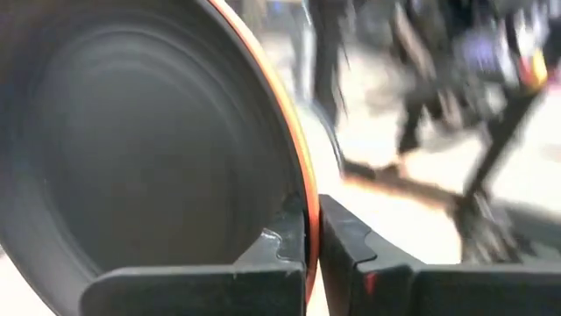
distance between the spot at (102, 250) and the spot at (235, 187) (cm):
9.3
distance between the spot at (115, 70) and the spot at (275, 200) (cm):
9.4
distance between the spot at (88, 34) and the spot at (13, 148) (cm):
8.1
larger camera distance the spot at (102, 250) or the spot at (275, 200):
spot at (102, 250)
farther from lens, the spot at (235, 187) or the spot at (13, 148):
spot at (13, 148)
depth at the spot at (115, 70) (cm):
12.9
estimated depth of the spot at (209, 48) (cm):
11.0
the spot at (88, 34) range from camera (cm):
12.7
